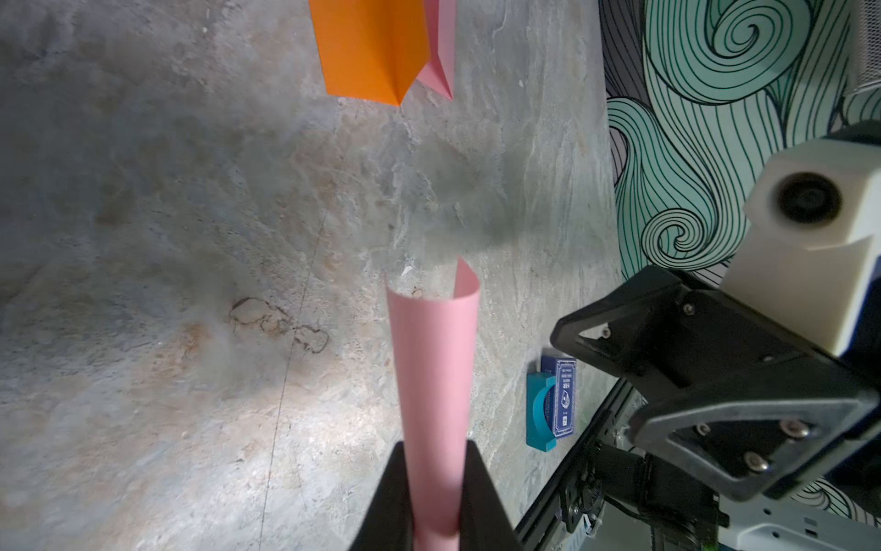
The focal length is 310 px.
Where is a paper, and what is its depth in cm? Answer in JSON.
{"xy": [371, 35], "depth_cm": 22.2}
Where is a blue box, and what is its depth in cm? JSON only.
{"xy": [555, 366], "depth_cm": 37.1}
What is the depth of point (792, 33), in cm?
45.0
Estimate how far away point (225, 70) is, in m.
0.16
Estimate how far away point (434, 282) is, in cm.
26.2
